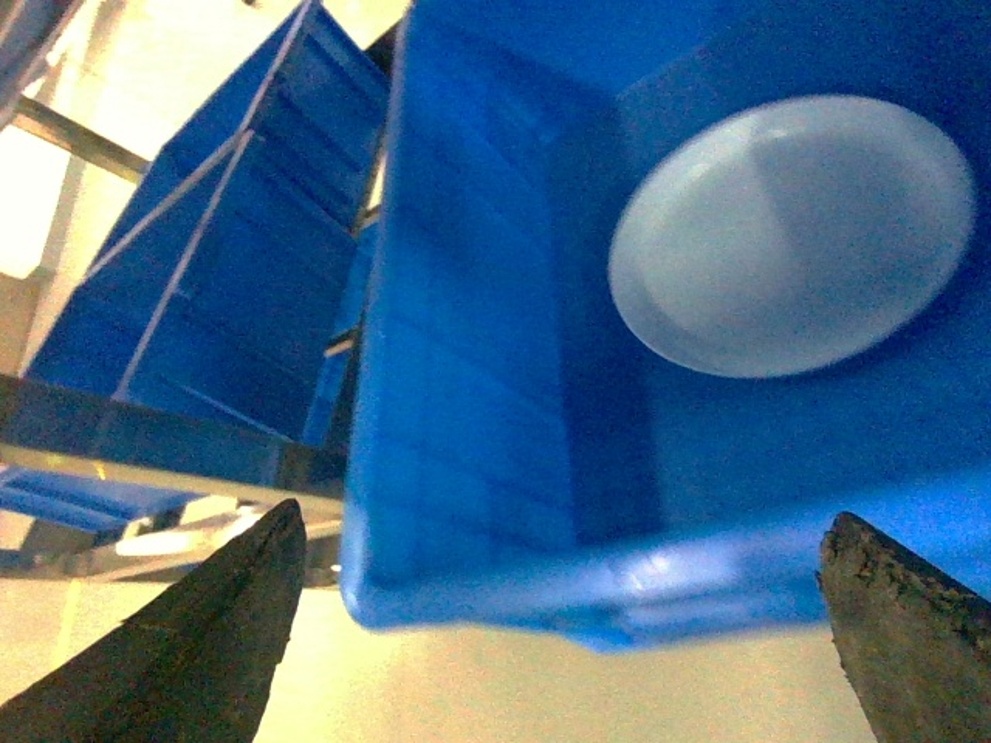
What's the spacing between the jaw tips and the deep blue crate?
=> about 10.0 in
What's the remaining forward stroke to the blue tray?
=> about 8.4 in
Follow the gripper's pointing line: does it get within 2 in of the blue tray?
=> no
